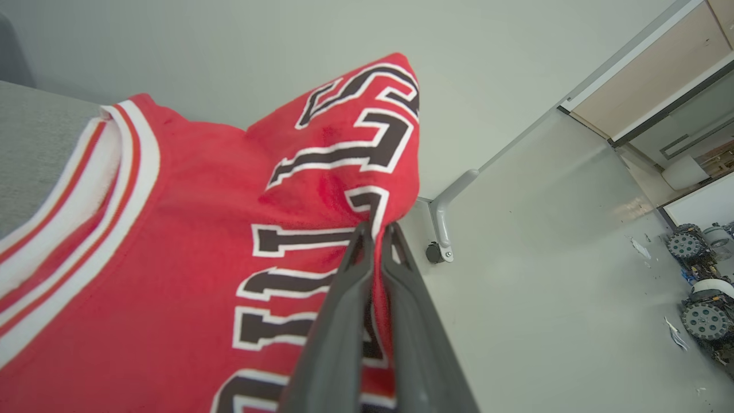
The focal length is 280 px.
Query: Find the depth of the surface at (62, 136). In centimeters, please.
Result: 20.5 cm
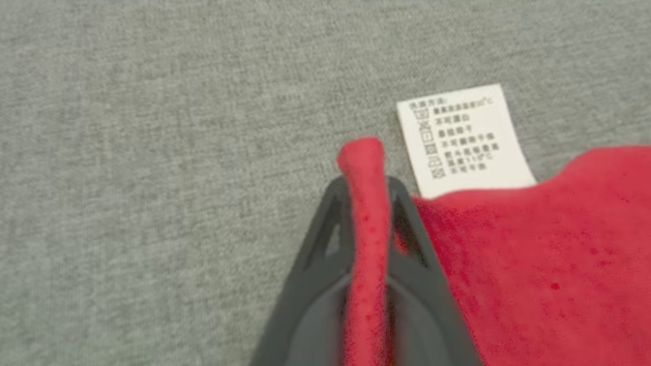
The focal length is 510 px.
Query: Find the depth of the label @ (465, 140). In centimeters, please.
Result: 11.2 cm
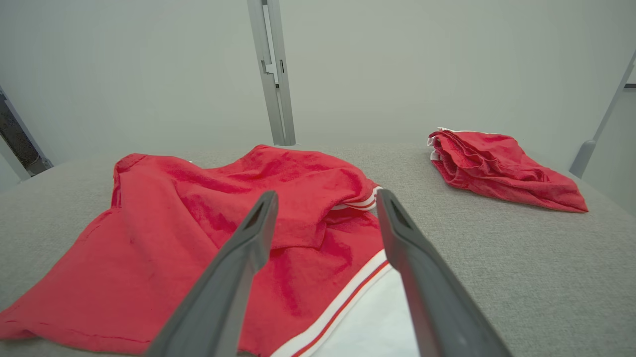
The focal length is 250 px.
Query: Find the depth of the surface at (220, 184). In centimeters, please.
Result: 34.7 cm
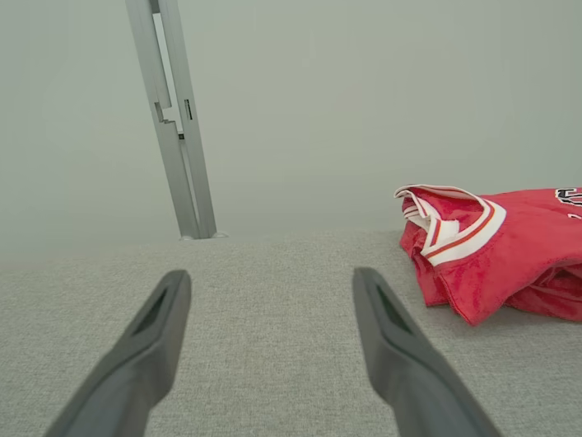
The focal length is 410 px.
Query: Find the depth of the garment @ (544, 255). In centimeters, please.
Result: 28.5 cm
